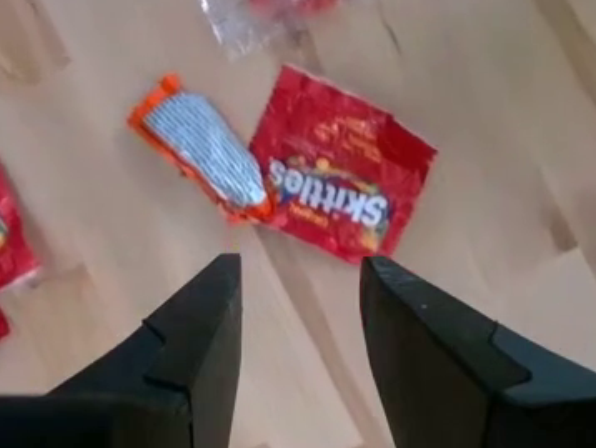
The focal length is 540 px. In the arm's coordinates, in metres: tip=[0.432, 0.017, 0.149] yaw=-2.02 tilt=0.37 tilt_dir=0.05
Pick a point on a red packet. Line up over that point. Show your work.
Red packet: pixel (345, 162)
Spot straight below the gripper: (344, 222)
Error right in the image: about 0.000 m
Error up in the image: about 0.028 m
Image right, in the arm's axes = (cos(yaw), sin(yaw)) = (cos(-2.02), sin(-2.02)) = (-0.434, -0.901)
Image up, in the arm's axes = (-sin(yaw), cos(yaw)) = (0.901, -0.434)
Move = error right * image right + error up * image up = 0.000 * (-0.434, -0.901) + 0.028 * (0.901, -0.434) = (0.025, -0.012) m
Target = tip + move = (0.432, 0.017) + (0.025, -0.012) = (0.457, 0.005) m
Length of the move = sqrt(0.025^2 + (-0.012)^2) = 0.028 m
Lined up already (within 0.02 m)? 0.028 >= 0.02, so no
